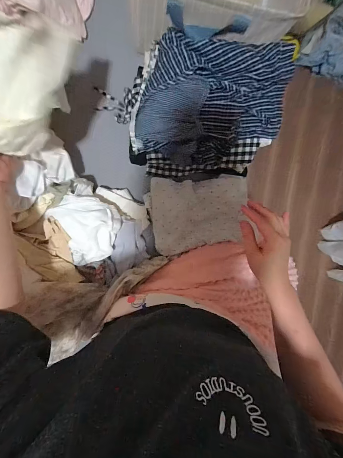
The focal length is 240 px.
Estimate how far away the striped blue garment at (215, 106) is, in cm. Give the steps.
Opposite edges: (138, 98), (284, 97)
Actual size ≈ 28.4 cm
Size in the image = √((284 − 138)² + (98 − 97)²) = 146 px
Distance from the camera = focal length × actual size ÷ size in the image = 240 × 28.4 ÷ 146 = 46.7 cm
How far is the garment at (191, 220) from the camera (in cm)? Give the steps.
Opposite edges: (149, 203), (246, 203)
Actual size ≈ 22.9 cm
Size in the image = 246 − 149 = 97 px
Distance from the camera = focal length × actual size ÷ size in the image = 240 × 22.9 ÷ 97 = 56.7 cm
